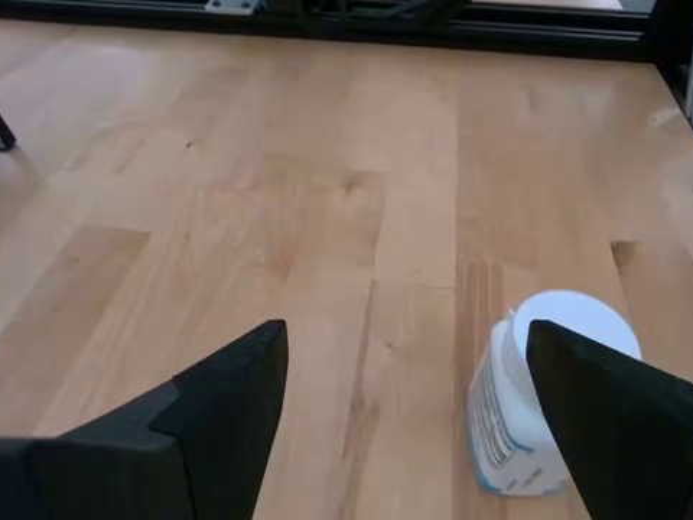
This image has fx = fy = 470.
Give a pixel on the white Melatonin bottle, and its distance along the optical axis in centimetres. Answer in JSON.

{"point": [507, 412], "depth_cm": 15}

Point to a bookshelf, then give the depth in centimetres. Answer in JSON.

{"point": null, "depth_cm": null}

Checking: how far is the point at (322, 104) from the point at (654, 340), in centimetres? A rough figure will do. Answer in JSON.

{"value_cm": 29}

